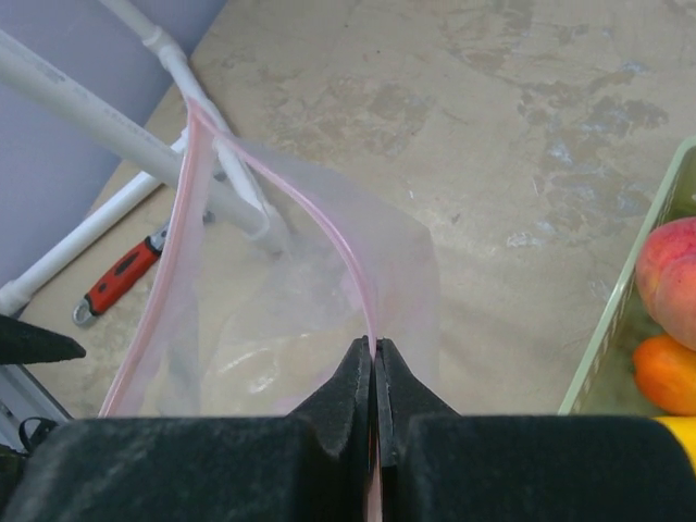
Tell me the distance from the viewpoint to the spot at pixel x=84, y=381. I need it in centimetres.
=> 55.0
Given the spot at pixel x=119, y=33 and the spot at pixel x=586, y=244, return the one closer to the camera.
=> spot at pixel x=586, y=244
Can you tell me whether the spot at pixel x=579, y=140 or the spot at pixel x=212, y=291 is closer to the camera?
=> spot at pixel x=579, y=140
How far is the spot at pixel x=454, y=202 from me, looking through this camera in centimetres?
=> 43.4
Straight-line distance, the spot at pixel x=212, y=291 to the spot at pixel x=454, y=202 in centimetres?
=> 27.0
